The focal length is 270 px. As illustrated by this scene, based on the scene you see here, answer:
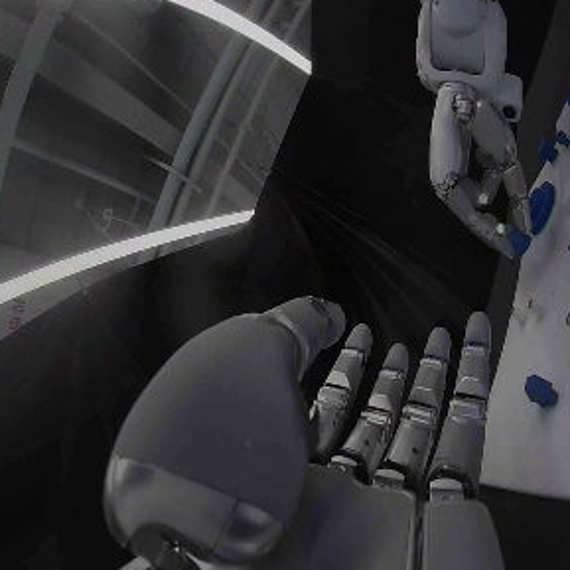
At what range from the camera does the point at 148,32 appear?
6.070ft

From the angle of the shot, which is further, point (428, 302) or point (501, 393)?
point (428, 302)

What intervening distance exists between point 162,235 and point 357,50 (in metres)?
1.70

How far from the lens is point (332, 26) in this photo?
1.35 meters

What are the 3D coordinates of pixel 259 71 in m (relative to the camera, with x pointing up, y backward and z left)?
(2.214, -3.096, 0.311)

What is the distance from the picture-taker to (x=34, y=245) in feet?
5.89

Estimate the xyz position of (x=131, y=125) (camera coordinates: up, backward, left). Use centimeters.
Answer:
(118.1, -205.3, 137.5)

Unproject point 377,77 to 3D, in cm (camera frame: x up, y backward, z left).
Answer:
(94.3, -132.4, -52.9)

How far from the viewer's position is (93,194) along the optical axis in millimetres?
2090

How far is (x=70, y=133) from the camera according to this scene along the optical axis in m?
1.70

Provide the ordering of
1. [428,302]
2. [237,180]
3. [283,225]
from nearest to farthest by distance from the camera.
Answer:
[428,302] < [283,225] < [237,180]

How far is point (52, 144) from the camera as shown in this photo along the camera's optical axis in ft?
5.27

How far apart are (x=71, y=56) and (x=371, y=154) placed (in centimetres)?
223.0

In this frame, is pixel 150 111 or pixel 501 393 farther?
pixel 150 111

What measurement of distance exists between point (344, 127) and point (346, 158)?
16.7 centimetres

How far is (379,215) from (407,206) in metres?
0.16

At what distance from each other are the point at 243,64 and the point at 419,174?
8.497 feet

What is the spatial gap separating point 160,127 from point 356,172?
1.95 metres

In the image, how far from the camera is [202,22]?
2.18 metres

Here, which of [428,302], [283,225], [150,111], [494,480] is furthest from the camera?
[150,111]

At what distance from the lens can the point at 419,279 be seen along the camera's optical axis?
1228 millimetres

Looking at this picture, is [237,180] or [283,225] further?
[237,180]

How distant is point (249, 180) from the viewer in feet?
12.34
